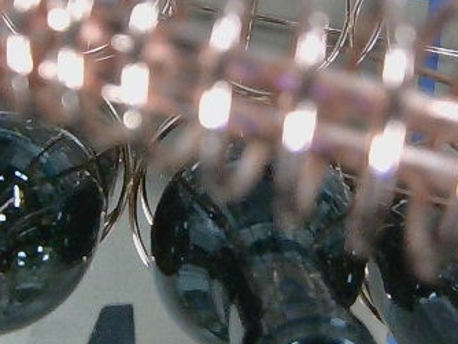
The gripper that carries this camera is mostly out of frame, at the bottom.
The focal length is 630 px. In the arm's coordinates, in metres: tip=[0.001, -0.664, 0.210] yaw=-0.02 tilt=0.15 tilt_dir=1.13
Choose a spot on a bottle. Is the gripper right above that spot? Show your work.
Bottle: pixel (259, 291)
Where the gripper would land: (273, 329)
Error right in the image ~ -0.005 m
Error up in the image ~ 0.013 m
Image right, in the arm's axes = (cos(yaw), sin(yaw)) = (cos(-0.02), sin(-0.02)) = (1.000, -0.020)
Image up, in the arm's axes = (-sin(yaw), cos(yaw)) = (0.020, 1.000)
Move = error right * image right + error up * image up = -0.005 * (1.000, -0.020) + 0.013 * (0.020, 1.000) = (-0.005, 0.013) m
Goal = tip + move = (0.001, -0.664) + (-0.005, 0.013) = (-0.004, -0.651) m
Distance to move = sqrt((-0.005)**2 + 0.013**2) = 0.014 m
Lined up (within 0.02 m)? 0.014 < 0.02, so yes
